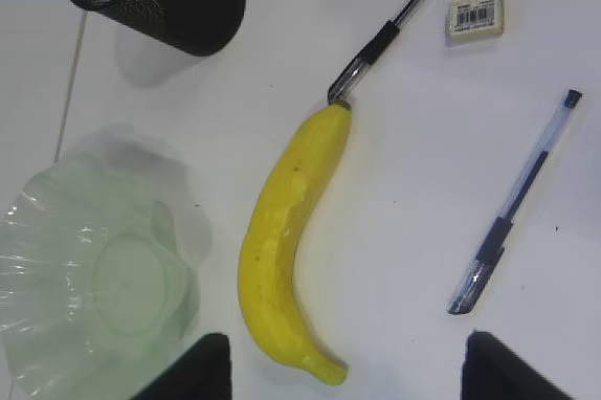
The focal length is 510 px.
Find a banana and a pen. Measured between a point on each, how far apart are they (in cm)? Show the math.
Banana: at (298, 178), depth ≈ 35.0 cm
Pen: at (489, 253), depth ≈ 31.9 cm
Difference across the image ≈ 13.0 cm
Depth difference = 35.0 − 31.9 = 3.1 cm
Straight-line distance = √(difference across the image² + depth difference²) = √(13.0² + 3.1²) = 13.4 cm
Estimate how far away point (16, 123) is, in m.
0.55
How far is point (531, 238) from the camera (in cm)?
31.5
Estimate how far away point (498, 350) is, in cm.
10.6
